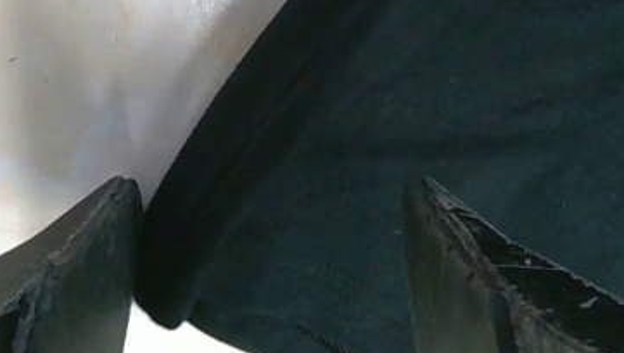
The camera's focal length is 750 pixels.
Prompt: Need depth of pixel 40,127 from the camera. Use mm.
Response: It's roughly 141mm from the lens.

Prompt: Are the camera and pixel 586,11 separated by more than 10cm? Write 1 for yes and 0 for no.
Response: 1

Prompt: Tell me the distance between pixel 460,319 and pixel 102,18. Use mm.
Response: Looks like 83mm.

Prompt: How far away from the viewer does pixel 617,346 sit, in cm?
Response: Estimated at 7.3cm.

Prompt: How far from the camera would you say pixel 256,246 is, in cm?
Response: Its depth is about 16.5cm.

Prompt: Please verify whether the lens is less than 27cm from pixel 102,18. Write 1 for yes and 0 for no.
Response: 1

